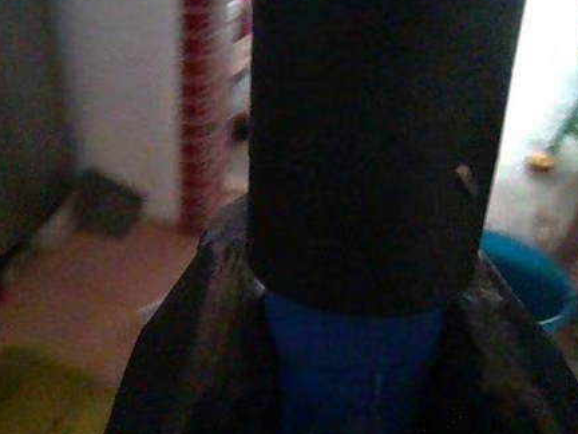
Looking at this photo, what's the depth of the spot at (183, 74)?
roughly 110.0 centimeters
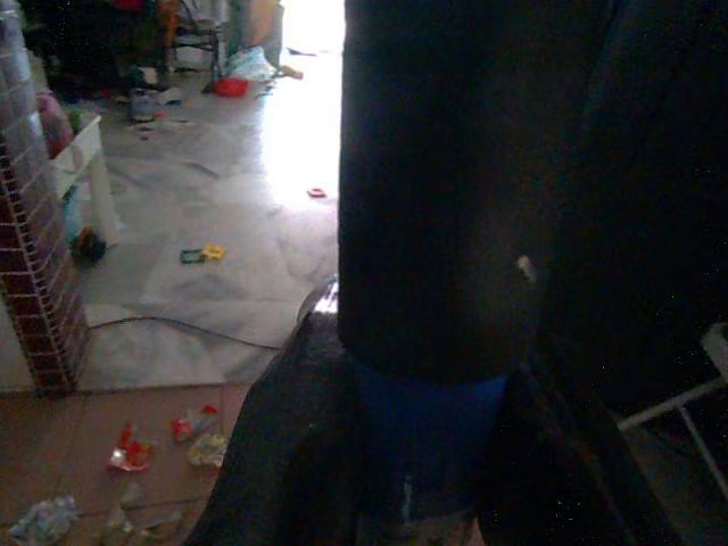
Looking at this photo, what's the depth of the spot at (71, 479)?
roughly 80.9 centimeters
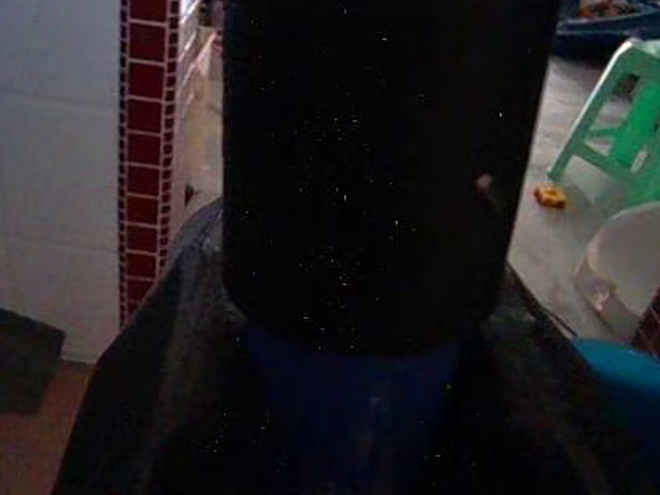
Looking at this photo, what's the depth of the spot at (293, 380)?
roughly 6.2 centimeters
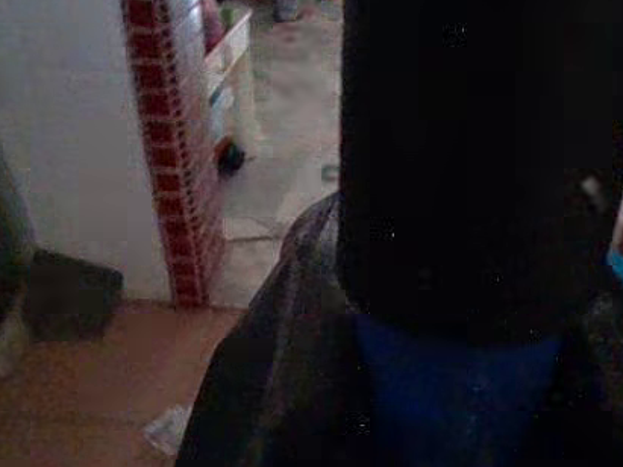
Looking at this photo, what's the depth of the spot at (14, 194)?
roughly 111.4 centimeters
